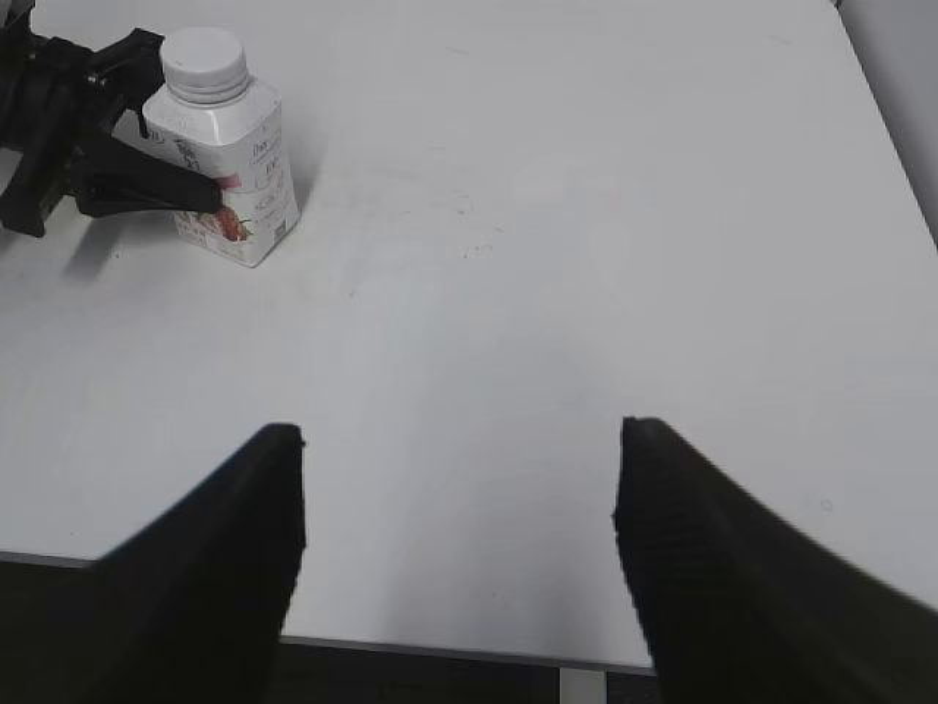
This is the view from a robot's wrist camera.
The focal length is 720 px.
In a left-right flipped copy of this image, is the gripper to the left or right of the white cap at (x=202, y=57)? left
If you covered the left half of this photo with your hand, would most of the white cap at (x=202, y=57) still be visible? no
